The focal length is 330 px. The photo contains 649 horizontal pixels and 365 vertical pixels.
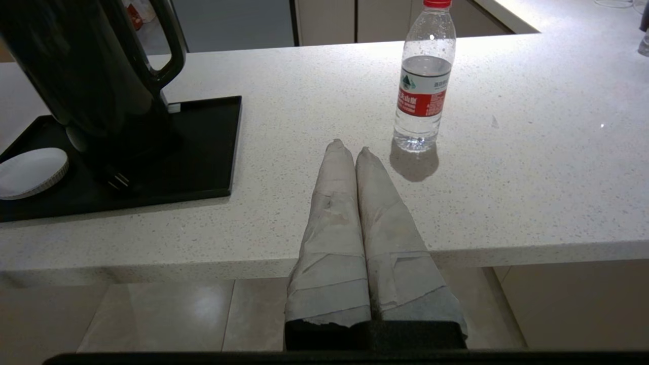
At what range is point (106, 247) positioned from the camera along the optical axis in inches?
14.62

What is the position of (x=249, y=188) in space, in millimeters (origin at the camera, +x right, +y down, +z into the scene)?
(-102, 5, 428)

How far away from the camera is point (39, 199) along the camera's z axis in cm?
42.8

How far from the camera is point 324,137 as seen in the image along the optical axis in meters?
0.500

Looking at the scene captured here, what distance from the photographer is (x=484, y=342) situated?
38.21 inches

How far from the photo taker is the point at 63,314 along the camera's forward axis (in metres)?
1.025

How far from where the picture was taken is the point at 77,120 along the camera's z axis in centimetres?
41.4

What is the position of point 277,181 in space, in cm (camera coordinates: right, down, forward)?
(-6.6, -0.4, 43.5)

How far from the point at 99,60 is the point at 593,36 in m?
0.945

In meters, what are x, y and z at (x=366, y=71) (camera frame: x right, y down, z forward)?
(0.080, -0.225, 0.648)

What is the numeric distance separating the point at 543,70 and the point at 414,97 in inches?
15.08

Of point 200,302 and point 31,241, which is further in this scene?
point 200,302

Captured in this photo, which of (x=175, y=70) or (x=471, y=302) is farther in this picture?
(x=471, y=302)

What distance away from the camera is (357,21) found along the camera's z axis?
172.8 cm

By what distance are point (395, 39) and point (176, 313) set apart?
66.63 inches

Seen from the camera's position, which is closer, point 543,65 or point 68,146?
point 68,146

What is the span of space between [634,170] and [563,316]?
59.0 cm

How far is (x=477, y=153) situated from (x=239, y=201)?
0.330 meters

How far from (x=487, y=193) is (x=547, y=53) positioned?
1.516 ft

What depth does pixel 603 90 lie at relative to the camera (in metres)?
0.555

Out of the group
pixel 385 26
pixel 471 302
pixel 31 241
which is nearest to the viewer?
pixel 31 241

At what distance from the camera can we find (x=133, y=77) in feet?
1.374

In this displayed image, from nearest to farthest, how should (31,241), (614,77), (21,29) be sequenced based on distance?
(21,29), (31,241), (614,77)
